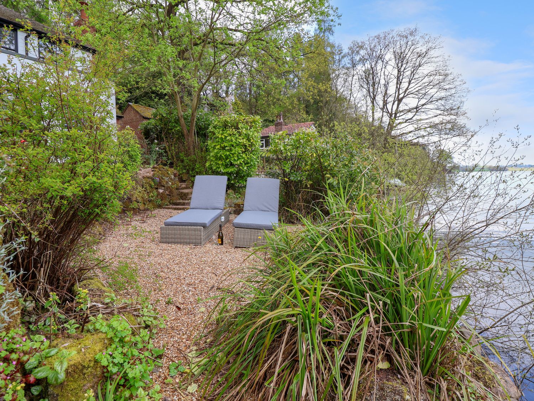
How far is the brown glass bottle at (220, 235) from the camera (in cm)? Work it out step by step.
Opposite edges: (220, 224), (220, 245)
Actual size ≈ 37.7 cm
Size in pixels = 245 − 224 = 21 px
Focal length ≈ 270 px
Distance = focal length × actual size / size in pixels = 270 × 37.7 / 21 = 484.7 cm
